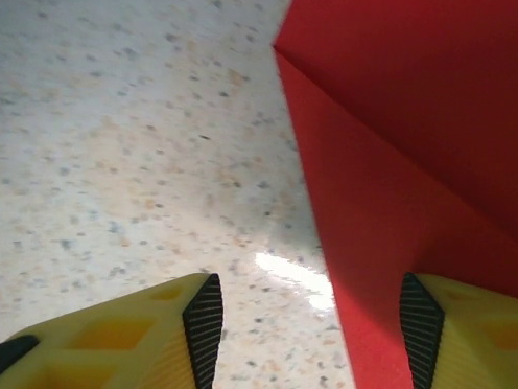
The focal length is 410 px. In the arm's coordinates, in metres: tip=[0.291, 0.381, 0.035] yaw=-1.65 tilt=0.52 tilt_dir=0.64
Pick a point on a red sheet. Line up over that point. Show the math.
Red sheet: pixel (457, 39)
Spot straight below the gripper: (341, 258)
Gap right in the picture ≈ 0.031 m
Gap up in the picture ≈ 0.058 m
Picture right, in the arm's axes = (cos(yaw), sin(yaw)) = (cos(-1.65), sin(-1.65)) = (-0.079, -0.997)
Picture up, in the arm's axes = (-sin(yaw), cos(yaw)) = (0.997, -0.079)
Move = gap right × picture right + gap up × picture up = 0.031 × (-0.079, -0.997) + 0.058 × (0.997, -0.079) = (0.055, -0.035) m
Target = tip + move = (0.291, 0.381) + (0.055, -0.035) = (0.346, 0.346) m
Distance to move = √(0.055² + (-0.035)²) = 0.065 m
Lined up to begin with (within 0.02 m)? 0.065 ≥ 0.02, so no
